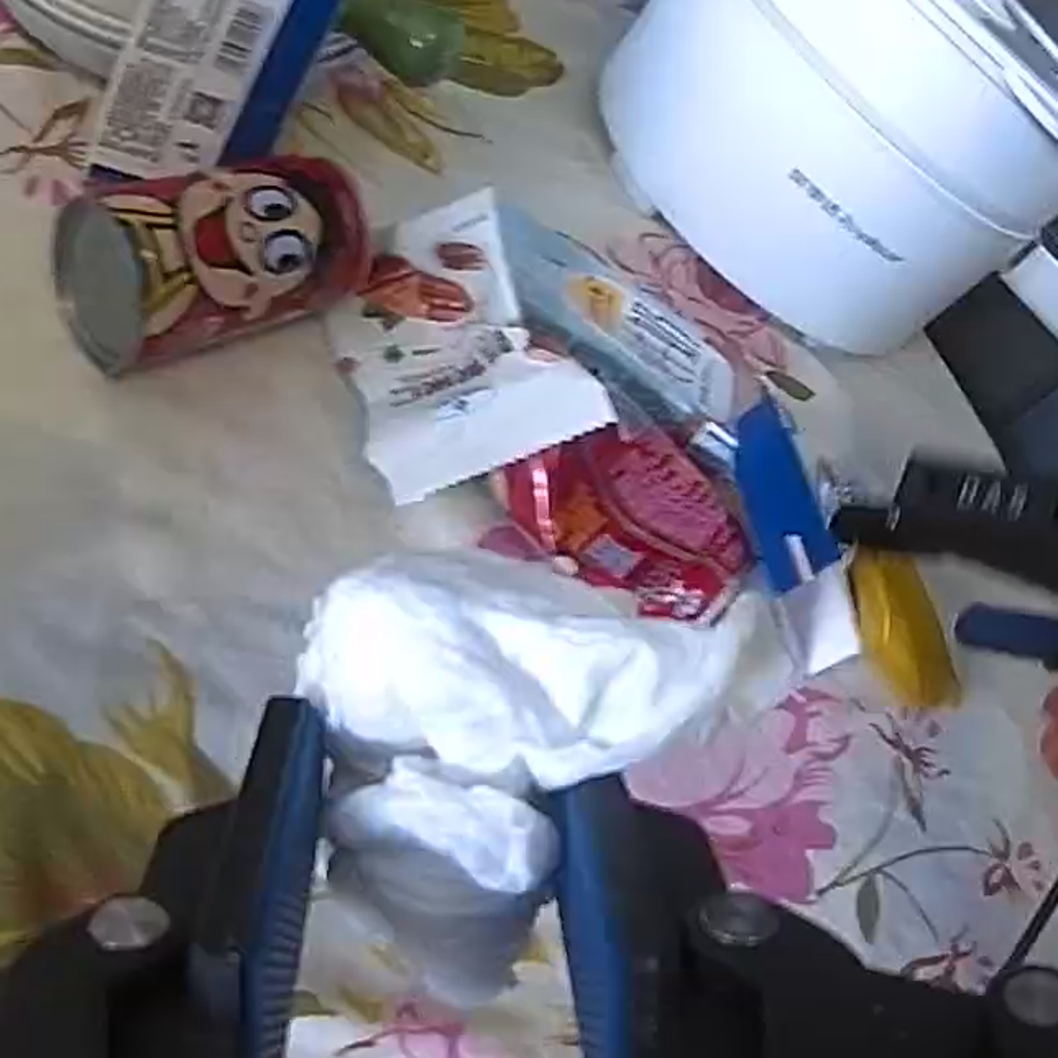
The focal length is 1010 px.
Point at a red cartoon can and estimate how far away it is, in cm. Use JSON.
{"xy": [186, 263], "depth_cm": 26.0}
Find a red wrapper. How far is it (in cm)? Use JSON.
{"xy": [623, 508], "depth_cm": 30.7}
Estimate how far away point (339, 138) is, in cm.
38.2
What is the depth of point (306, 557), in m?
0.284
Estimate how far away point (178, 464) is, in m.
0.280
